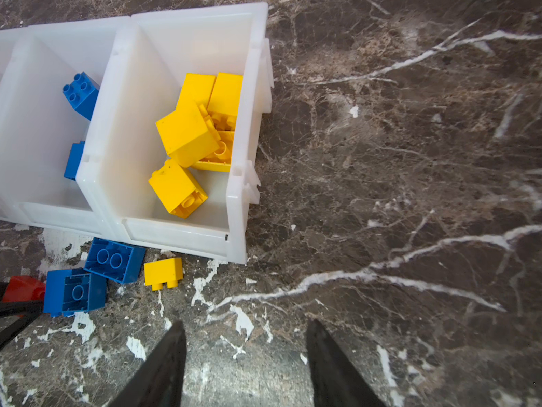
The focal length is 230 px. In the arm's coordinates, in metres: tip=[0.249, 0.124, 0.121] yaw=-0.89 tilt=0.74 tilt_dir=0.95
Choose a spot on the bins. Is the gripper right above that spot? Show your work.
Bins: pixel (177, 241)
Where the gripper would land: (273, 295)
Offset right in the image ≈ -0.073 m
Offset up in the image ≈ 0.042 m
Image right, in the arm's axes = (cos(yaw), sin(yaw)) = (cos(-0.89), sin(-0.89)) = (0.629, -0.777)
Image up, in the arm's axes = (-sin(yaw), cos(yaw)) = (0.777, 0.629)
Move = offset right · image right + offset up · image up = -0.073 · (0.629, -0.777) + 0.042 · (0.777, 0.629) = (-0.013, 0.083) m
New position = tip + move = (0.249, 0.124) + (-0.013, 0.083) = (0.236, 0.207) m
Length of the move = √((-0.013)² + 0.083²) = 0.084 m
Lined up (within 0.02 m)? 0.084 ≥ 0.02, so no
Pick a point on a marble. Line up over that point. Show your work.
Marble: pixel (416, 174)
Where the gripper would land: (273, 295)
Offset right in the image ≈ 0.125 m
Offset up in the image ≈ 0.094 m
Image right, in the arm's axes = (cos(yaw), sin(yaw)) = (cos(-0.89), sin(-0.89)) = (0.629, -0.777)
Image up, in the arm's axes = (-sin(yaw), cos(yaw)) = (0.777, 0.629)
Move = offset right · image right + offset up · image up = 0.125 · (0.629, -0.777) + 0.094 · (0.777, 0.629) = (0.152, -0.038) m
New position = tip + move = (0.249, 0.124) + (0.152, -0.038) = (0.401, 0.086) m
Length of the move = √(0.152² + (-0.038)²) = 0.157 m
Lined up to begin with (within 0.02 m)? 0.157 ≥ 0.02, so no
